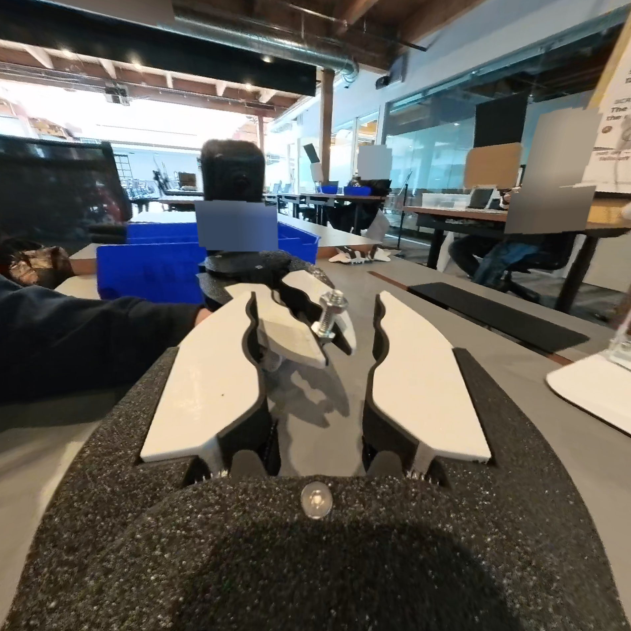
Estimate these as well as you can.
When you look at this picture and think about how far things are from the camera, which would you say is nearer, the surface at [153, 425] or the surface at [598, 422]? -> the surface at [153, 425]
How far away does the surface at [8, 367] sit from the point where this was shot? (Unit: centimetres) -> 20.3 cm
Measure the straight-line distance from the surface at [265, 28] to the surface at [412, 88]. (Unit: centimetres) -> 247.2 cm
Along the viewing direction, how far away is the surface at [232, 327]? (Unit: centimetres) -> 9.9 cm
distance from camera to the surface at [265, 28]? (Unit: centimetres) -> 374.2 cm
